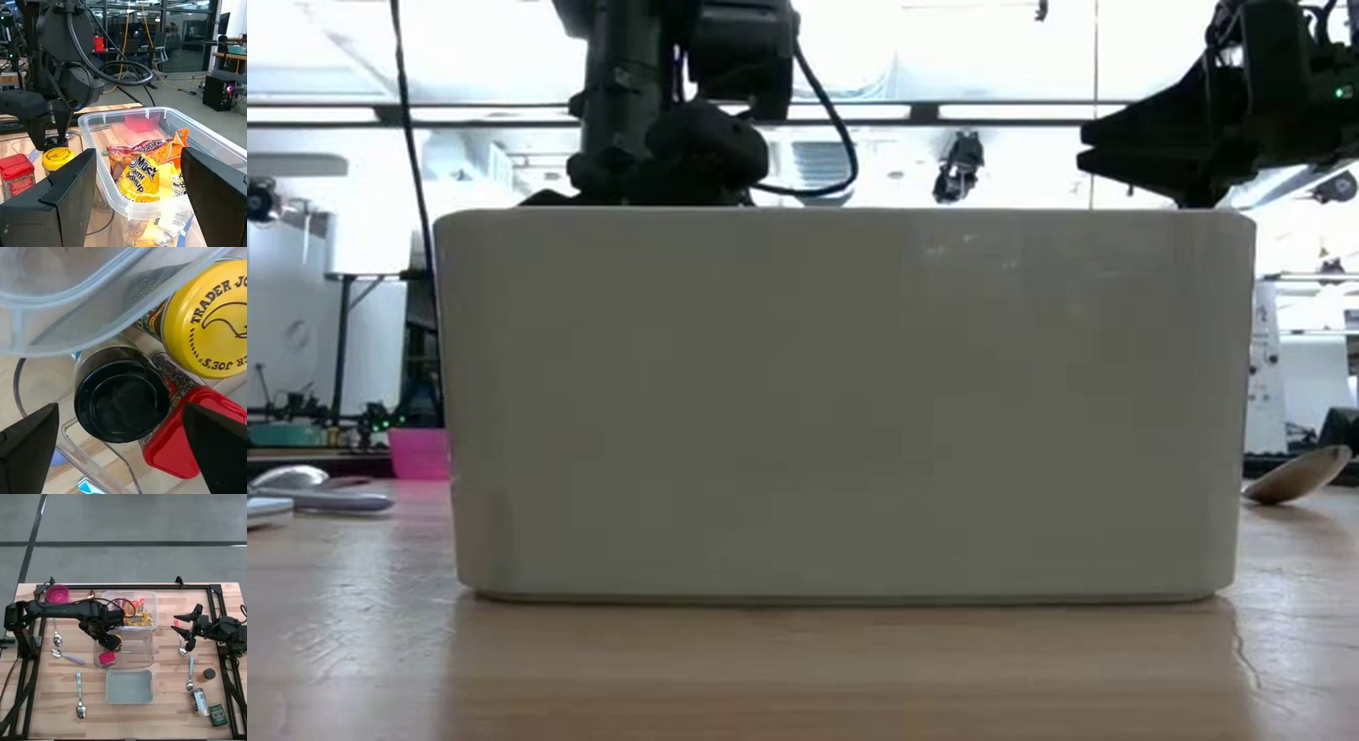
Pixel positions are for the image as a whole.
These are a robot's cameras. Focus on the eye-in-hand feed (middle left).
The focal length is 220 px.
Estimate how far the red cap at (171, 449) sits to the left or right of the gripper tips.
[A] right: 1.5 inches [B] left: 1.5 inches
[A] right: 1.5 inches
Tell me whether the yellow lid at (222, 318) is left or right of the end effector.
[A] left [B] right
[B] right
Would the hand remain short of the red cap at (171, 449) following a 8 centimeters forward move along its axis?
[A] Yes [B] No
[B] No
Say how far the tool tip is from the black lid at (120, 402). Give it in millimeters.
7 millimeters.
